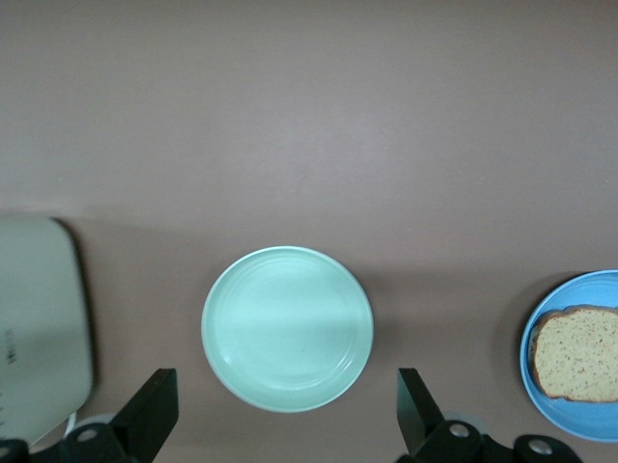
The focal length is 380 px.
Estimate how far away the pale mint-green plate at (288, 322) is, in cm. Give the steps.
True size ≈ 19.9 cm
Edges: (202, 328), (372, 328)
Apparent size = 372 − 202 = 170 px
Distance = focal length × true size / apparent size = 380 × 19.9 / 170 = 44.5 cm
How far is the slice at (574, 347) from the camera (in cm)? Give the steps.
True size ≈ 10.9 cm
Edges: (574, 306), (574, 400)
Apparent size = 400 − 306 = 94 px
Distance = focal length × true size / apparent size = 380 × 10.9 / 94 = 44.1 cm
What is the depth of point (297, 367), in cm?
45.5
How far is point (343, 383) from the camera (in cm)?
44.2
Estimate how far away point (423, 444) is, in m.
0.107
